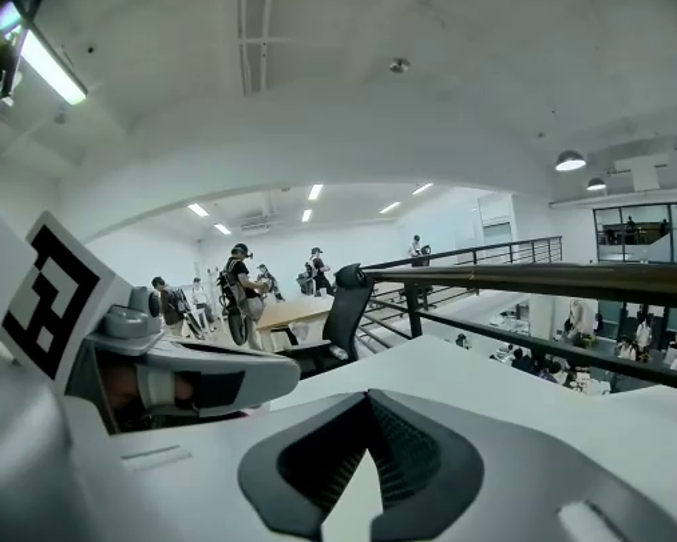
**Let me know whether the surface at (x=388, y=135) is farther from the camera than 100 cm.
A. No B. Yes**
B

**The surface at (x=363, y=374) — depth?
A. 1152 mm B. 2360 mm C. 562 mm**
C

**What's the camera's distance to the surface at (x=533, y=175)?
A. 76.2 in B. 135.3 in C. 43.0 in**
B

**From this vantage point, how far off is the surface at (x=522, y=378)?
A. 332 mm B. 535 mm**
A

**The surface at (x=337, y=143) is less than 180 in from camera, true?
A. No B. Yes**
B

